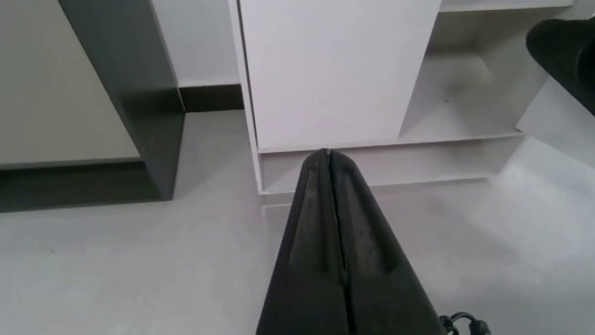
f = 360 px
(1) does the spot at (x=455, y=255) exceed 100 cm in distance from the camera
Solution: no
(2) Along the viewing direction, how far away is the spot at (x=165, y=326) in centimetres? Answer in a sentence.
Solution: The distance between the lens and the spot at (x=165, y=326) is 61.0 cm.
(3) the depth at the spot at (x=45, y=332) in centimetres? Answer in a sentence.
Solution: From where the picture was taken, the spot at (x=45, y=332) is about 60.2 cm away.
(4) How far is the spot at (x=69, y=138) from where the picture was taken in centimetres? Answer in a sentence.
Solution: Measured from the camera, the spot at (x=69, y=138) is 59.4 cm away.
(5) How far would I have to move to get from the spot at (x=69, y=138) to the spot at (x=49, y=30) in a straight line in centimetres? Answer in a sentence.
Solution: Going straight from the spot at (x=69, y=138) to the spot at (x=49, y=30) covers 19.9 cm.
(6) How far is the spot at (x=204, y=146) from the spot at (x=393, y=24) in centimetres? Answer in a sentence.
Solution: distance from the spot at (x=204, y=146) to the spot at (x=393, y=24) is roughly 53.4 cm
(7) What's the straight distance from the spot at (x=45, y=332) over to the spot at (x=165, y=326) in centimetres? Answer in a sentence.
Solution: From the spot at (x=45, y=332) to the spot at (x=165, y=326) it is 20.2 cm.
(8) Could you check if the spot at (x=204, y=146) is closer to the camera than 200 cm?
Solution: yes
